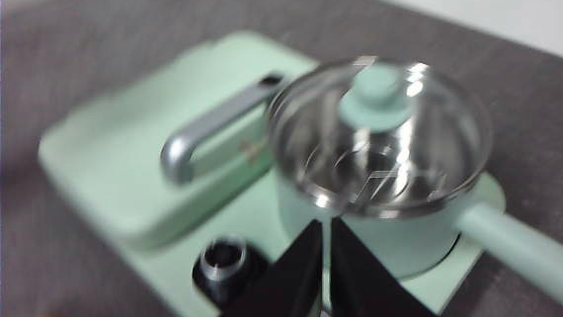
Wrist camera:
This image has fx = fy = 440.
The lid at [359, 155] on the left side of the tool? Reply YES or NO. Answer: NO
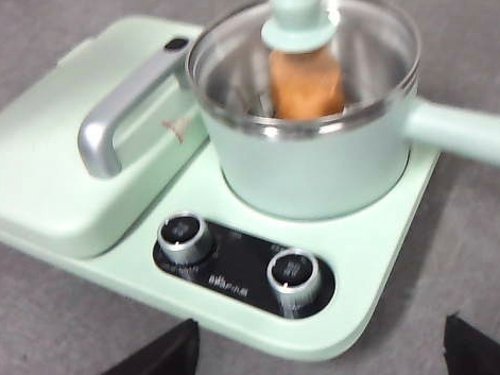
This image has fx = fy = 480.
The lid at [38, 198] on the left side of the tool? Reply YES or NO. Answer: YES
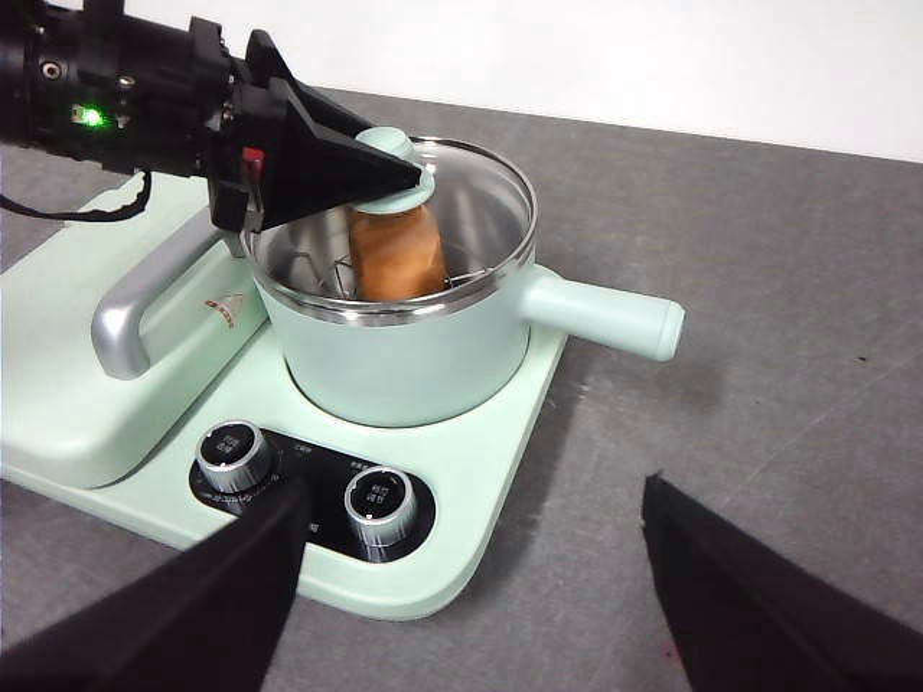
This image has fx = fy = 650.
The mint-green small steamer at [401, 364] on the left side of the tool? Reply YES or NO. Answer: YES
